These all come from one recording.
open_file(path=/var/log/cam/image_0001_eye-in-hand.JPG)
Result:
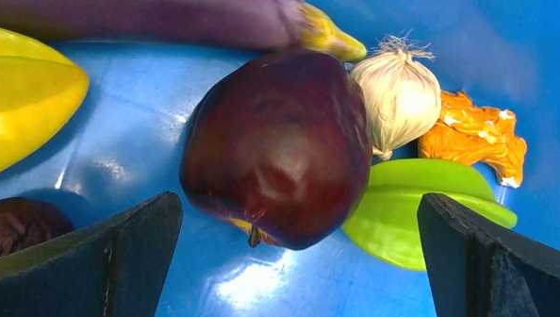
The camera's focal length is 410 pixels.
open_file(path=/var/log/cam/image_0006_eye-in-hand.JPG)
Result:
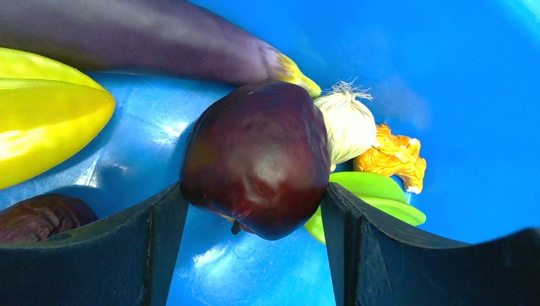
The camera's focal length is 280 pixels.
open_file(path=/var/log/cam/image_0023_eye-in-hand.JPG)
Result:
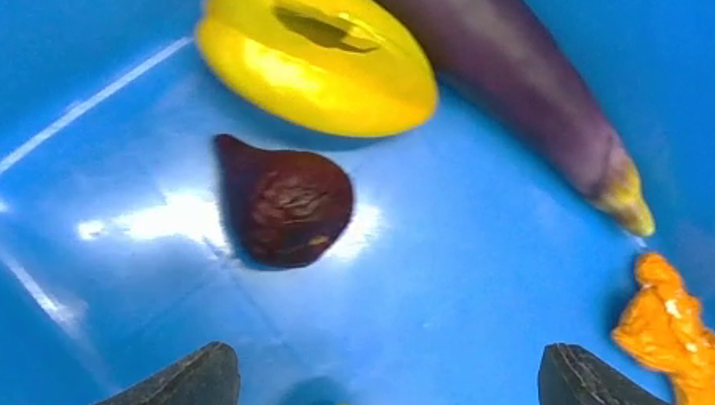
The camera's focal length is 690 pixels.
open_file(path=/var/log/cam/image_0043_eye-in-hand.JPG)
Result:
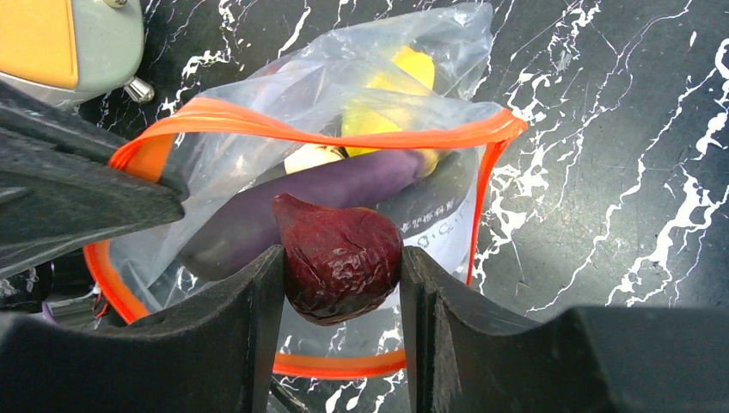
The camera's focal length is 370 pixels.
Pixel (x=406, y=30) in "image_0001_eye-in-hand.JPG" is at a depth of 19.2 cm.
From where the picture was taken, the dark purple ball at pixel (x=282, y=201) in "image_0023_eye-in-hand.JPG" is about 25.8 cm away.
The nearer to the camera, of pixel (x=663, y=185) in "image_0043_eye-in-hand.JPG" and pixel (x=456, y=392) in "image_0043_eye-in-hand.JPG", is pixel (x=456, y=392) in "image_0043_eye-in-hand.JPG".
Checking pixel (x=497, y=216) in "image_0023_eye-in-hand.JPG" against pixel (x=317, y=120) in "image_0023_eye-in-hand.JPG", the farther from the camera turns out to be pixel (x=497, y=216) in "image_0023_eye-in-hand.JPG".
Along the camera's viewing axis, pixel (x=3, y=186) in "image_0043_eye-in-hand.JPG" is 8.6 cm out.
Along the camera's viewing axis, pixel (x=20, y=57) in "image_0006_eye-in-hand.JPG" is 11.0 cm out.
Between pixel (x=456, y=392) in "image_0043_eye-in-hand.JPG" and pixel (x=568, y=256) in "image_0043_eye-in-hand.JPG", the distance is 24.6 cm.
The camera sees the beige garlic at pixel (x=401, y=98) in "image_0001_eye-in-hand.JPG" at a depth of 18.3 cm.
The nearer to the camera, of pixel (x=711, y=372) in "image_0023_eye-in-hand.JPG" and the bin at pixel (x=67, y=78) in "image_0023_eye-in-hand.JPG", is the bin at pixel (x=67, y=78) in "image_0023_eye-in-hand.JPG".
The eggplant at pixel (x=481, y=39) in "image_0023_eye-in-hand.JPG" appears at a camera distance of 28.6 cm.
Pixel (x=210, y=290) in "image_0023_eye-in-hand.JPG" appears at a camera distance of 29.4 cm.
